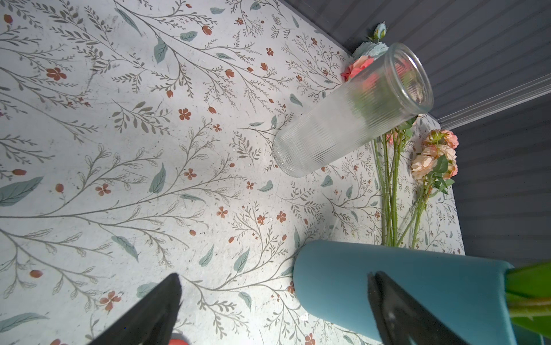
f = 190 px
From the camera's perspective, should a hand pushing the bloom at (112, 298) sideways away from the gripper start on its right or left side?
right
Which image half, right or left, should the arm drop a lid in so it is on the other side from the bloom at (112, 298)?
right
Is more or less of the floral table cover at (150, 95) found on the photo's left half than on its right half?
more
